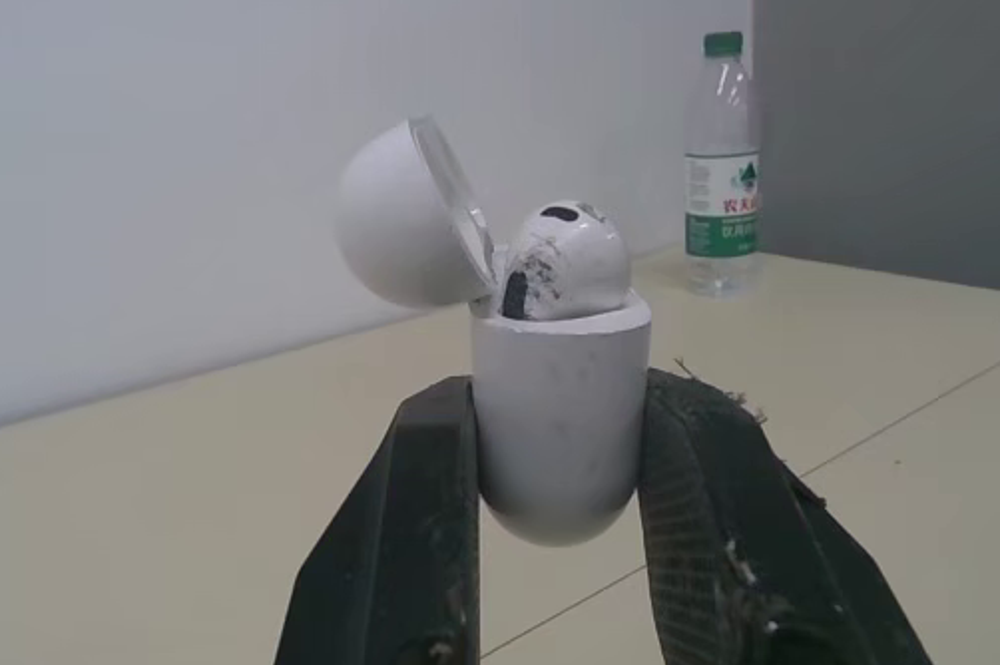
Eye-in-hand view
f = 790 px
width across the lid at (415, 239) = 1.6 cm.
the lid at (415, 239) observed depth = 8.0 cm.
